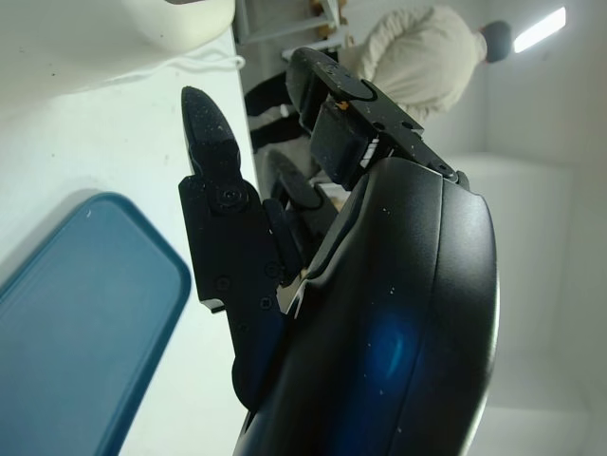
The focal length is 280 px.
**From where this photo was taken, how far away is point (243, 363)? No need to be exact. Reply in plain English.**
The camera depth at point (243, 363) is 7 centimetres.

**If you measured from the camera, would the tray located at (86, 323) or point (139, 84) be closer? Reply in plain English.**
Measured from the camera, the closer of the tray located at (86, 323) and point (139, 84) is the tray located at (86, 323).

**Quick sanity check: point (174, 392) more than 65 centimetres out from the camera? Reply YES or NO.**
NO.

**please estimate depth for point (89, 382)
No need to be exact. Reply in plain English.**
Relative to the camera, point (89, 382) sits at a depth of 24 centimetres.

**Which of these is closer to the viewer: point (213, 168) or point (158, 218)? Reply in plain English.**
In this photo, of point (213, 168) and point (158, 218), the one closer to the camera is point (213, 168).

